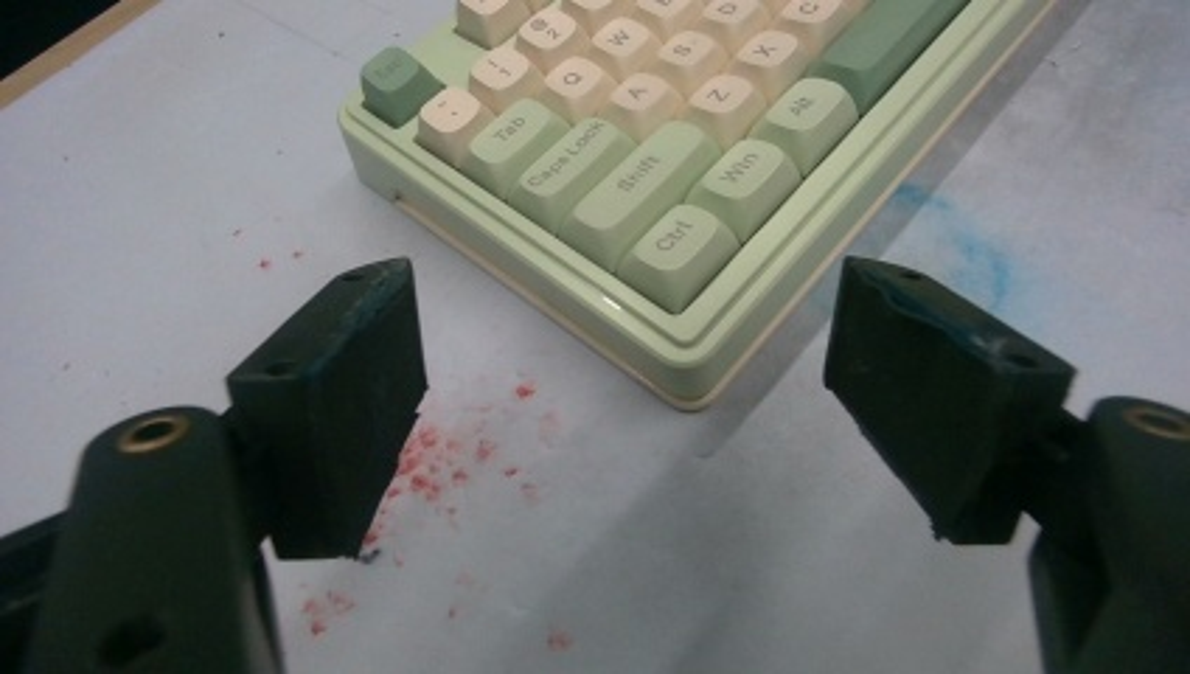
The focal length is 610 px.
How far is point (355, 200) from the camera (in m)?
0.208
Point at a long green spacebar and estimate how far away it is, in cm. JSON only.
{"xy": [891, 35], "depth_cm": 14.9}
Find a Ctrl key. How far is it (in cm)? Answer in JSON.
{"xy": [680, 256], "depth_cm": 12.9}
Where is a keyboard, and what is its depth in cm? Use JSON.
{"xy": [649, 150], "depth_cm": 14.5}
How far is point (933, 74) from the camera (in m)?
0.149
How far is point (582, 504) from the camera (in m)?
0.137
